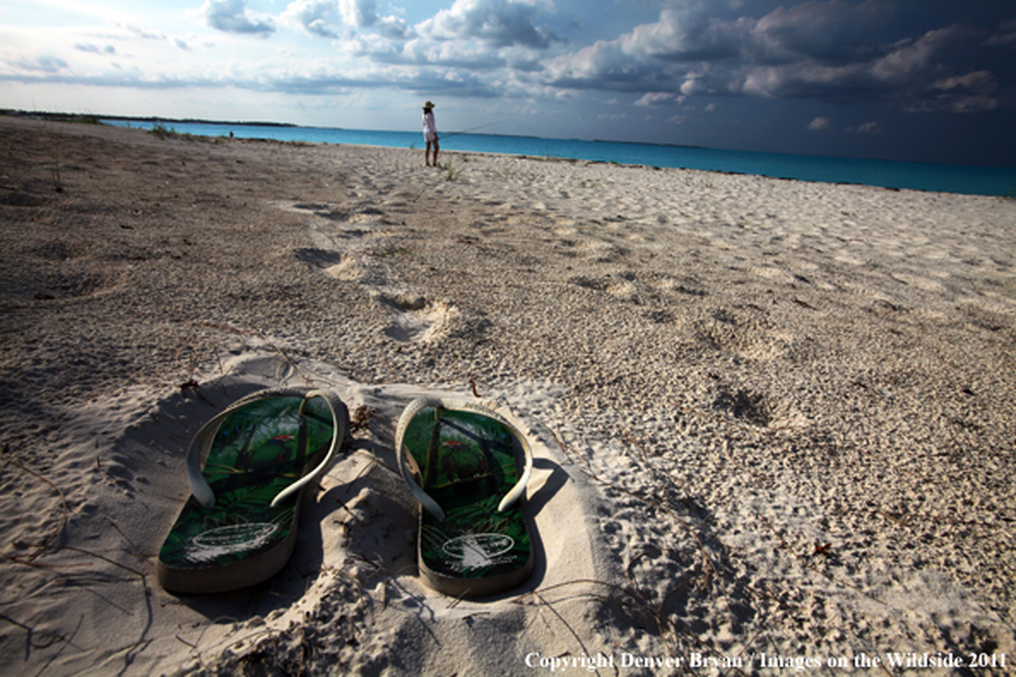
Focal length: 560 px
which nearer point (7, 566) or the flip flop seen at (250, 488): Point (7, 566).
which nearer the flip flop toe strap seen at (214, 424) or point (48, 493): Point (48, 493).
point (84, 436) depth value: 0.426 m.
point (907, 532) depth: 0.426 m.
